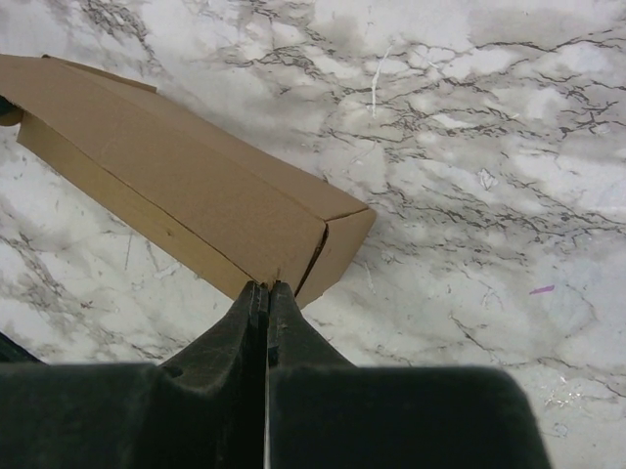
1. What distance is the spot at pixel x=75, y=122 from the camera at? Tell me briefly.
Estimated at 18.3 cm.
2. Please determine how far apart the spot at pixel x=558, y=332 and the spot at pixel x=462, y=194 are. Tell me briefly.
Approximately 8.8 cm.
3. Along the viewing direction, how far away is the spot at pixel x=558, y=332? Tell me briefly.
Roughly 23.1 cm.
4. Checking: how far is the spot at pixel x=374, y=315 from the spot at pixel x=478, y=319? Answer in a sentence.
My estimate is 5.9 cm.
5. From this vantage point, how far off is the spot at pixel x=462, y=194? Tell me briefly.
24.0 cm or so.
